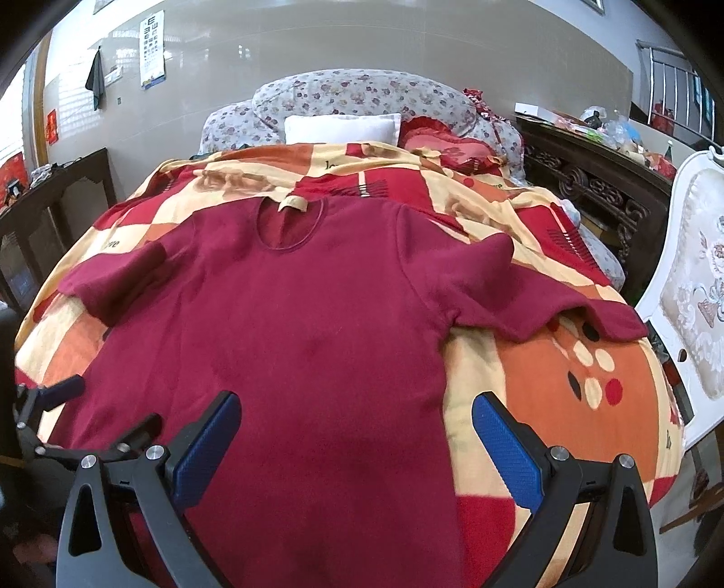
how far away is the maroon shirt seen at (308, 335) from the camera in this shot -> 0.240 m
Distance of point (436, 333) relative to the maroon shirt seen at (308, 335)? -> 0.113 m
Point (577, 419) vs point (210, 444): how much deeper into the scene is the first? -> 0.105 m
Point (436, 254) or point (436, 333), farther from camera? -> point (436, 254)
